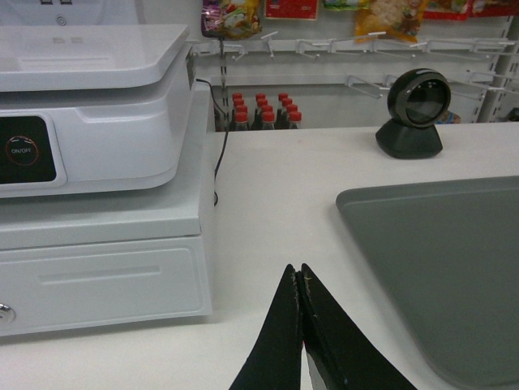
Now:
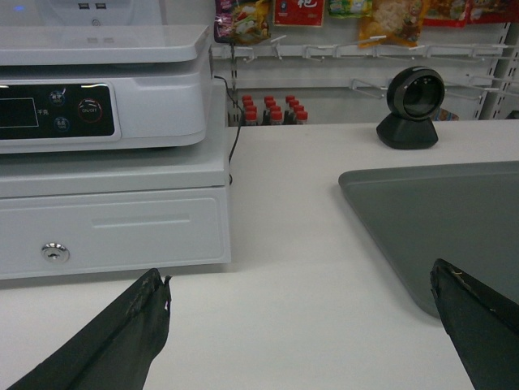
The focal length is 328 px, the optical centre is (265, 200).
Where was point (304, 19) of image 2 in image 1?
[297, 11]
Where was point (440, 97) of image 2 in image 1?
[446, 102]
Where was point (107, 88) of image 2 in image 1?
[43, 122]
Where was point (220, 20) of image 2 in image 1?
[207, 13]
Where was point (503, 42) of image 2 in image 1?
[505, 36]
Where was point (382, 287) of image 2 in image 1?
[388, 341]
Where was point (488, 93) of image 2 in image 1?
[489, 91]
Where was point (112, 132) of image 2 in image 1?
[53, 177]
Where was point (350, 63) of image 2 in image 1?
[346, 59]
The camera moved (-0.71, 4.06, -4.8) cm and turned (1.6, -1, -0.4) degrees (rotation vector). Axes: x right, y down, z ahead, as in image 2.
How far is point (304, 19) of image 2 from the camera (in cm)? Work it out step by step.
Same point in image 1: (297, 11)
Lens distortion: small
With the camera's turn undone = (297, 11) rotated by (-1.6, 1, 0.4) degrees = (304, 23)
Parallax in y = 23 − 19 = 4 px, too small to triangulate
Depth ≈ 98.7 cm
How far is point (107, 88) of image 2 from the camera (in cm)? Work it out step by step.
Same point in image 1: (43, 122)
Lens distortion: small
With the camera's turn undone = (43, 122) rotated by (-1.6, 1, 0.4) degrees = (53, 131)
Parallax in x = 53 − 107 = -54 px
Pixels from centre = 53 − 265 = -212 px
Depth = (focal length × move right − pixels from centre × move ahead) / parallax = (328 × (-0.71) − (-212) × (-4.8)) / (-54) = (-232.88 − 1017.6) / (-54) = -1250.48 / (-54) = 23.2 cm
